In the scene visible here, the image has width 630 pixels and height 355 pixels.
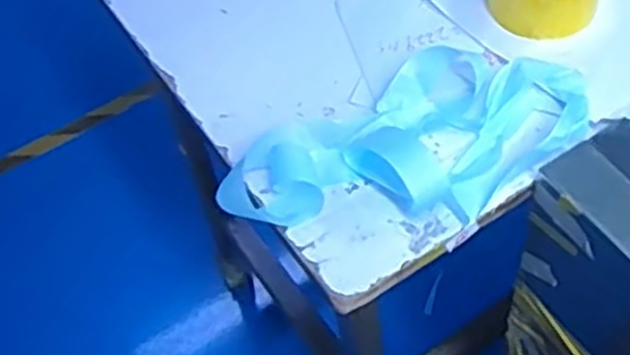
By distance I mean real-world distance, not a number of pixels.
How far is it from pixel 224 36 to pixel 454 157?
257 millimetres

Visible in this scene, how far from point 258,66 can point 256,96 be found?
0.041m

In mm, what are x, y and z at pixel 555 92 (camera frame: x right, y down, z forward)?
(198, -70, 680)

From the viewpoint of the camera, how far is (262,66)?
0.754m

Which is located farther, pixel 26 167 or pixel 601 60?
pixel 26 167

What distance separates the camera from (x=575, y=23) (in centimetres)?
72.8

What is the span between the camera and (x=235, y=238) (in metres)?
1.341

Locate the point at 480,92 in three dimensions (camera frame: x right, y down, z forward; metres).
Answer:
(0.139, -0.071, 0.692)

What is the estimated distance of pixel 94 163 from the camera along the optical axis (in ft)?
5.642

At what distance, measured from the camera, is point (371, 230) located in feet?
2.088

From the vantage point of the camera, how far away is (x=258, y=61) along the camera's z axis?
75.9 cm

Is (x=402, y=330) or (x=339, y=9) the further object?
(x=402, y=330)

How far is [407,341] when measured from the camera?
1.441m

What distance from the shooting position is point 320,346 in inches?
49.20

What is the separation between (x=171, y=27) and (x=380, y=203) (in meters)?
0.287

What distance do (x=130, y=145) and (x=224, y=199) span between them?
1.115 meters

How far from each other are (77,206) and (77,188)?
3.8cm

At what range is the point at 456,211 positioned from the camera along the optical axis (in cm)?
63.0

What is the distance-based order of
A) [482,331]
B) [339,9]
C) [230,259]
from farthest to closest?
[230,259]
[482,331]
[339,9]

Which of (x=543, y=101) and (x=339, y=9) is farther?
(x=339, y=9)

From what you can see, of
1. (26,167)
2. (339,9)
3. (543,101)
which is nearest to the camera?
(543,101)

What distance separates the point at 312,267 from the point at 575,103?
0.814 feet

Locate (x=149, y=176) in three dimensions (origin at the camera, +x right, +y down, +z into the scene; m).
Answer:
(-0.336, -0.003, 1.705)
